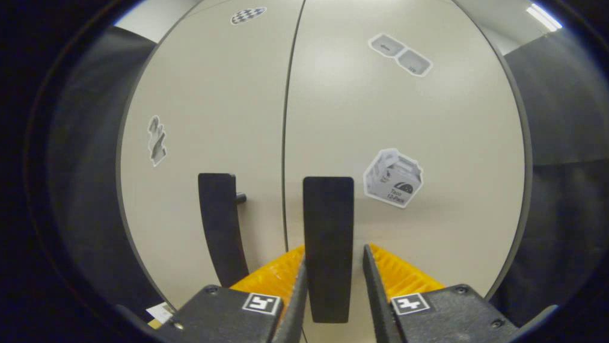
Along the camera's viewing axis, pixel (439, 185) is 127 millimeters out.
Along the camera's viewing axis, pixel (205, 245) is 154 millimeters out.
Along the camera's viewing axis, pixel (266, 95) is 149 millimeters out.
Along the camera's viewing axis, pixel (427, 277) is 74 millimeters out.
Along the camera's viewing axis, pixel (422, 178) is 130 millimeters out.
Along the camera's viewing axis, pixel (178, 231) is 159 millimeters out.
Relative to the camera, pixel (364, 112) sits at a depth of 137 millimeters.
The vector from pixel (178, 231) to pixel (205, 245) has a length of 37 millimeters.
